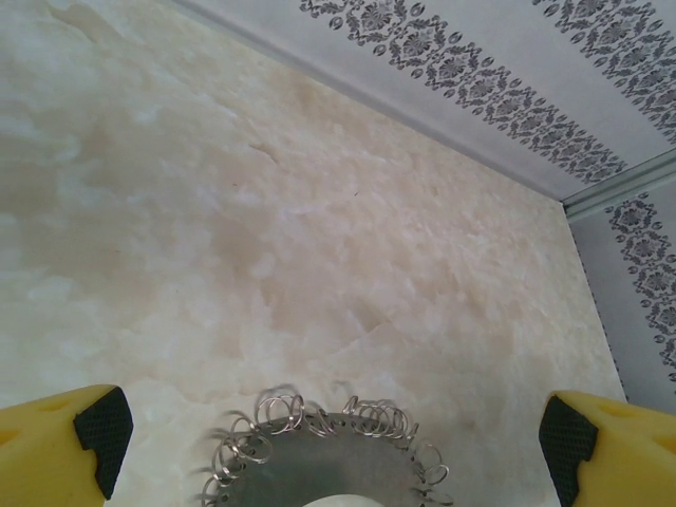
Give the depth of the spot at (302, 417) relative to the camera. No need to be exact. 284 mm
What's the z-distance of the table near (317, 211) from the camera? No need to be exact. 365 mm
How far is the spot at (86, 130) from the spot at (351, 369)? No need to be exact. 250 mm
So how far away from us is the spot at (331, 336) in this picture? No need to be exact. 325 mm
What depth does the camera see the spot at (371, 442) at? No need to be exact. 310 mm
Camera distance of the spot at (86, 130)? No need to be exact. 266 mm
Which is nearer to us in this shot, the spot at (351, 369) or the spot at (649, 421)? the spot at (649, 421)
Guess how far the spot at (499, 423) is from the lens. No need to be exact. 411 mm
